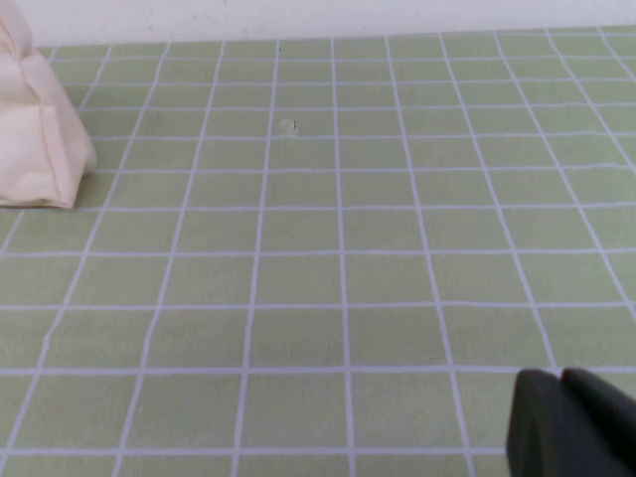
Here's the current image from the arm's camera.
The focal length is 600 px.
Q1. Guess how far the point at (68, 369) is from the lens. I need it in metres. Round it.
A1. 0.31 m

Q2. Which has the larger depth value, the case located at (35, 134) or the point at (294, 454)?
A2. The case located at (35, 134)

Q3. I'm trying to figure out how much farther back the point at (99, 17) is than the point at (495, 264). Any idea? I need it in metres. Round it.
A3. 0.22 m

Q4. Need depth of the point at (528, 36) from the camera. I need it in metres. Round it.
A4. 0.58 m

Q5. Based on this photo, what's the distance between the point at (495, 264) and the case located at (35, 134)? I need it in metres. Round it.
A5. 0.30 m

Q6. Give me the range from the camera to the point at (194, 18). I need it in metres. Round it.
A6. 0.59 m

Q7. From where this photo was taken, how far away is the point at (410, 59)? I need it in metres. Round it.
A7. 0.55 m

